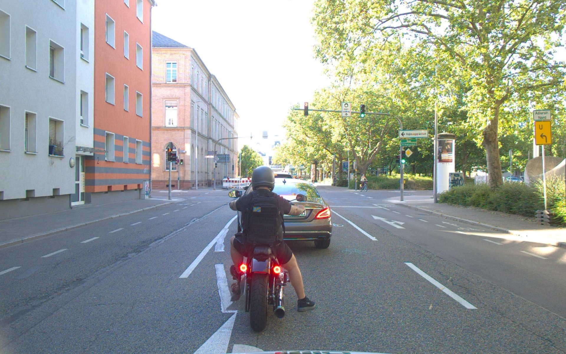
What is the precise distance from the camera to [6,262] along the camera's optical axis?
886 centimetres

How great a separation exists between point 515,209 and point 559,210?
3235mm

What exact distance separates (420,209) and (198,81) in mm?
36562

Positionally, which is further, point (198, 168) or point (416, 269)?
point (198, 168)

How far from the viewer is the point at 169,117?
4875cm

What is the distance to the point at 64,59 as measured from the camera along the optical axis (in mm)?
18708

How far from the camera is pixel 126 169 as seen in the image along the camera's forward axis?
2647 cm

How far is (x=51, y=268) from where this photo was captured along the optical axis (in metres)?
8.08

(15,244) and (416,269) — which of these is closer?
(416,269)

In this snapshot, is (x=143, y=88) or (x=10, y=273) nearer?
(x=10, y=273)

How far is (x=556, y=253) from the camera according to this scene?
10.2 meters

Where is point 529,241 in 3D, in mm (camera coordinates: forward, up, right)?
(11928, -1613, 6057)

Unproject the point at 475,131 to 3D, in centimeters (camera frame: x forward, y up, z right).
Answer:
(2133, 182, 841)

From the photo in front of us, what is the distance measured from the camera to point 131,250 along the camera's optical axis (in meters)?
10.2

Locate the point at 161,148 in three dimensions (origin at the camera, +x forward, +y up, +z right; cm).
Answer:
(4813, 251, -1281)

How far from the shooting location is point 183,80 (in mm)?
48204

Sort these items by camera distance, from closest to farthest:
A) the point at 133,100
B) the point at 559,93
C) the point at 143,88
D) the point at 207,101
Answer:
1. the point at 559,93
2. the point at 133,100
3. the point at 143,88
4. the point at 207,101

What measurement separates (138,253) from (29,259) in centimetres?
201

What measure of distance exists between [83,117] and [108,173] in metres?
3.37

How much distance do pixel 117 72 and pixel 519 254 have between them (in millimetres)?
21261

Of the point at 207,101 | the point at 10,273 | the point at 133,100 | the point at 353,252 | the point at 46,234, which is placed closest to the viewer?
the point at 10,273

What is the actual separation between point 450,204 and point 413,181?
92.7 ft

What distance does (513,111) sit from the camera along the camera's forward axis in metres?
22.3
